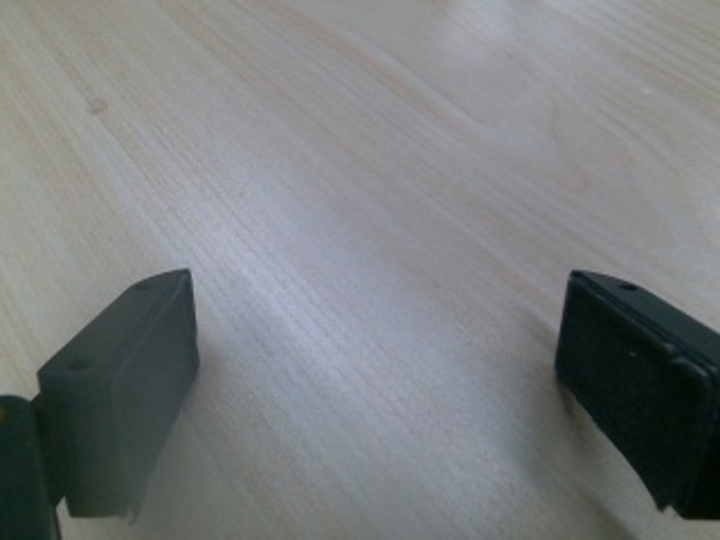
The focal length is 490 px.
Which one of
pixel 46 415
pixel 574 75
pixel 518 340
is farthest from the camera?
pixel 574 75

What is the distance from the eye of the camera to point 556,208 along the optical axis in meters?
0.128

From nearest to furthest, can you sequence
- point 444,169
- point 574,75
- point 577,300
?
point 577,300, point 444,169, point 574,75

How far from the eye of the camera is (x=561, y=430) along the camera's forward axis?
101mm

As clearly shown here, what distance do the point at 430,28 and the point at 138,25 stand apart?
9.8cm

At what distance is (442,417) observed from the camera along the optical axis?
10.1 centimetres

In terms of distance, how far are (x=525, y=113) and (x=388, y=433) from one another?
0.100 meters

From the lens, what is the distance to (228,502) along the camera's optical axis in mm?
90

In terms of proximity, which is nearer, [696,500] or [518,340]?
[696,500]

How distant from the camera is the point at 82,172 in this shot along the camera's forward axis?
127 mm

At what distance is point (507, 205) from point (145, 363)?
3.74 inches

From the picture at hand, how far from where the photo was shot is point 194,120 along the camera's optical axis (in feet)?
0.454

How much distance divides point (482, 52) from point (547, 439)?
11.8 cm

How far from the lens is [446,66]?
0.502 feet

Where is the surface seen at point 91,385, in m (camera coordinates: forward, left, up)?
(0.058, 0.033, -0.014)

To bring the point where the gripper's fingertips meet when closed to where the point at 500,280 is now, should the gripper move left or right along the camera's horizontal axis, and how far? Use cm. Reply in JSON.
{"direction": "right", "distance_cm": 3.0}

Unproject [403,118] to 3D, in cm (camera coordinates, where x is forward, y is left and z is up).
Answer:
(14.1, -1.2, 4.4)

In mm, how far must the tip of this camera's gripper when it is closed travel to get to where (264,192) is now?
41

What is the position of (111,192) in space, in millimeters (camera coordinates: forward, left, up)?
(124, 65, 20)

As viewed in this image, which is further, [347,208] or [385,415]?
[347,208]

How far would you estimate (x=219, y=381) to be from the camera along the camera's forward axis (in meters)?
0.101

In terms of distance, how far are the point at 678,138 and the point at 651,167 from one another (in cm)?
1.6

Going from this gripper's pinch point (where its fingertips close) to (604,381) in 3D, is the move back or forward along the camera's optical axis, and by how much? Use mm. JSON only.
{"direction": "back", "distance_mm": 32}

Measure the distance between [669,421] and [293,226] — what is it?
8.5 cm

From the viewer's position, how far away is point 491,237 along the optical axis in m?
0.123

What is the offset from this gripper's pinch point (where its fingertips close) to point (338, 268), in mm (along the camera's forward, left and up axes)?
(4, 8, 7)

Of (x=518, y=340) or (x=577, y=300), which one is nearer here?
(x=577, y=300)
